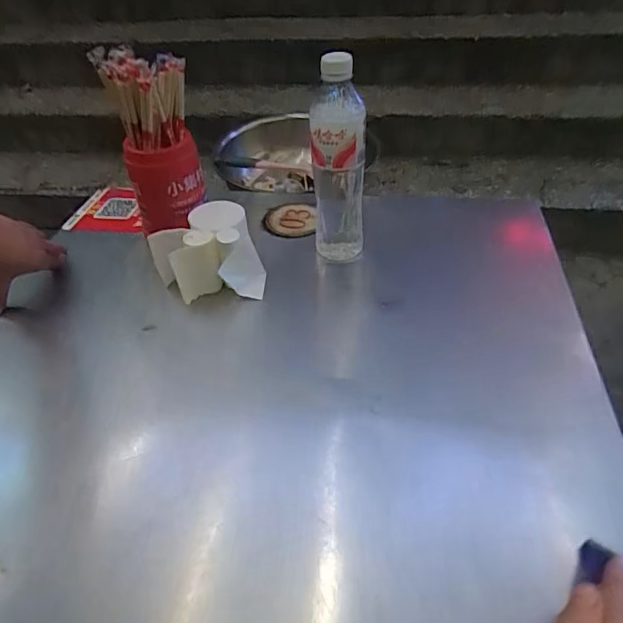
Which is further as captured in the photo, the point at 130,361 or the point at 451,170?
the point at 451,170

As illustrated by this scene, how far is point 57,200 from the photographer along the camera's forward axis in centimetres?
158.4

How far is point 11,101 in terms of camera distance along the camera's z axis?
6.741 feet

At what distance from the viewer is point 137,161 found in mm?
526

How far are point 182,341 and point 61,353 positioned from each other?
5.31 inches

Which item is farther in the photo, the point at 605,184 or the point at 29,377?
the point at 605,184

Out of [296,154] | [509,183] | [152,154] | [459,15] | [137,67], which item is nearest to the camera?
[137,67]

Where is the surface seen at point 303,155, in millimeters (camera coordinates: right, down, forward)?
(-20, -406, 1237)

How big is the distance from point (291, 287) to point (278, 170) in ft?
2.070

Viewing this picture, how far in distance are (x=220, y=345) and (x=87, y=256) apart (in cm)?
24.7

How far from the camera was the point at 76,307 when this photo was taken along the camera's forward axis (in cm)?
55.8

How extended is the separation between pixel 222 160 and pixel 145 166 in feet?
1.998

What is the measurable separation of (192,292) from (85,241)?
211 mm

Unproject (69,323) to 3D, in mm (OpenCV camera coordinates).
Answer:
(-277, 14, 543)

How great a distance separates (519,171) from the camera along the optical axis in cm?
135.1

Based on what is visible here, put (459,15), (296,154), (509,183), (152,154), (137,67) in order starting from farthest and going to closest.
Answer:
(459,15) → (509,183) → (296,154) → (152,154) → (137,67)

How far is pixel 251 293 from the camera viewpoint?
54.6 cm

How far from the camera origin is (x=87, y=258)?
623 millimetres

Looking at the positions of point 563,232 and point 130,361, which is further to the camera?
point 563,232

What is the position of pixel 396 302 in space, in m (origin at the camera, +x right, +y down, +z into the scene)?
(0.095, -0.010, 0.528)

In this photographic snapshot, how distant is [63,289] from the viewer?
22.46 inches

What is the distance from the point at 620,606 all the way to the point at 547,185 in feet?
4.089

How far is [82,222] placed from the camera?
2.310 ft
